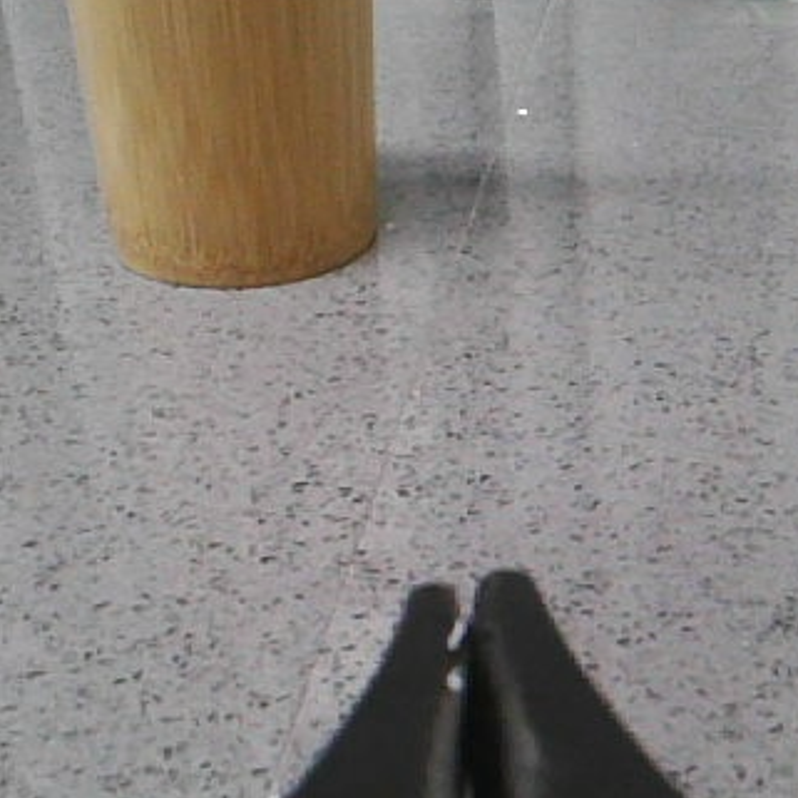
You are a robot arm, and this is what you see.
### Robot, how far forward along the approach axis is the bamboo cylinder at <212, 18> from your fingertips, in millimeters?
211mm along the approach axis.

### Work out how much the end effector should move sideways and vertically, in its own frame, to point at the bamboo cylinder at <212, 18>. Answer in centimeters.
Go 6.7cm left and 3.8cm up.

